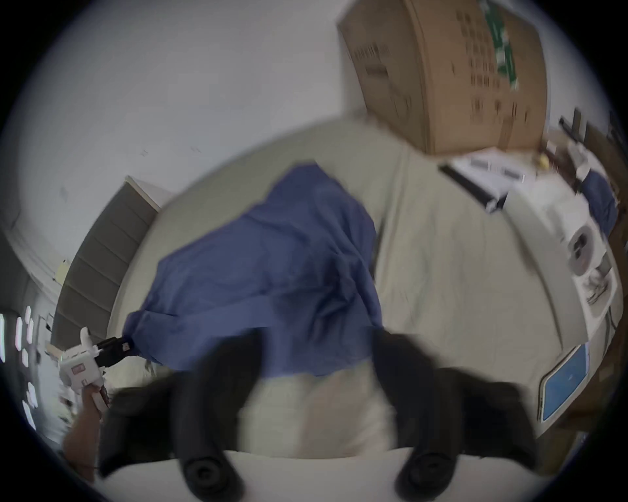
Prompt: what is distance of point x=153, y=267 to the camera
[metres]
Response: Roughly 0.537 m.

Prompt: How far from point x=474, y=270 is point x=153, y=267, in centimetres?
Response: Approximately 90.5 cm.

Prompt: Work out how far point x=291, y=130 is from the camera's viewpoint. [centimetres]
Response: It's 75.9 cm away.

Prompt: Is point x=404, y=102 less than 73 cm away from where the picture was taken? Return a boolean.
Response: true

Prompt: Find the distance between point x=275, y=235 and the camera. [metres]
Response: Looks like 0.332 m.

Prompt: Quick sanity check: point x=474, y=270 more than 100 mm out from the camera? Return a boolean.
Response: true

